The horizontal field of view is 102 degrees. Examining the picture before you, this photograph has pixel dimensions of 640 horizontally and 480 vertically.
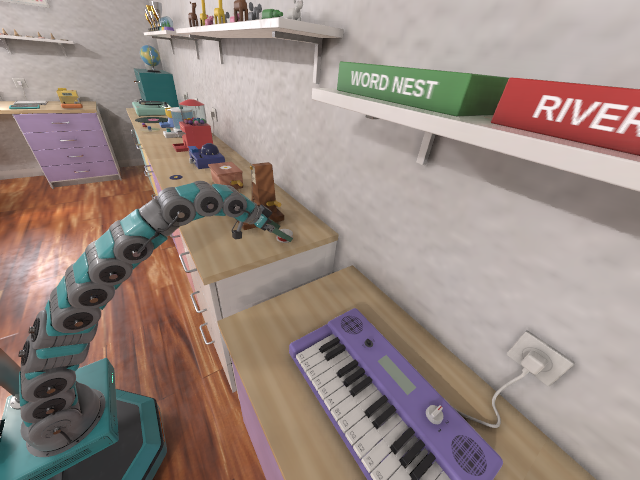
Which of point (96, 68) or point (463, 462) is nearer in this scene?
point (463, 462)

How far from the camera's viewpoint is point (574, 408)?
1.661 ft

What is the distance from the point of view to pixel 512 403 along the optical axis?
1.995ft

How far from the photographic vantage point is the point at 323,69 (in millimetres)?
832

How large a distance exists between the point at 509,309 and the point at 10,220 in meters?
3.50

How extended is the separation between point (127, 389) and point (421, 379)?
1.36 meters

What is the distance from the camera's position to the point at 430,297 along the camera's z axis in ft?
2.37

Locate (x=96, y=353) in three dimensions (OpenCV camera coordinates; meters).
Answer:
(-1.160, 0.589, 1.352)

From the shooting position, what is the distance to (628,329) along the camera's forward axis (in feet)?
1.36

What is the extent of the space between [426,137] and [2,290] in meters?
2.52

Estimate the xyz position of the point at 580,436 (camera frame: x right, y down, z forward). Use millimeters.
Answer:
(511, 385, 510)

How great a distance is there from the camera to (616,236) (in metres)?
0.40

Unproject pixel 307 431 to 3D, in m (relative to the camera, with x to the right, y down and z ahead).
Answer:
(-0.025, 0.391, 0.531)

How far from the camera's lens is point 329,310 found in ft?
2.60

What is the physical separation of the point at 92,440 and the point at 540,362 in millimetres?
1173

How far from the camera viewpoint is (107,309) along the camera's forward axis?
1.58 metres

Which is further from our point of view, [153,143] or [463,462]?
[153,143]

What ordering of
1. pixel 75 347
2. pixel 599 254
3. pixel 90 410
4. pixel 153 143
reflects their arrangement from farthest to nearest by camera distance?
pixel 153 143
pixel 90 410
pixel 75 347
pixel 599 254

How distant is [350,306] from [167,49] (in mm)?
3235

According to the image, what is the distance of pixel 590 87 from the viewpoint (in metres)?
0.23

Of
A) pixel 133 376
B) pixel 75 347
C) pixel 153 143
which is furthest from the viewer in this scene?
pixel 153 143

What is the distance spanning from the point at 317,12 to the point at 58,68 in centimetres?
342.0
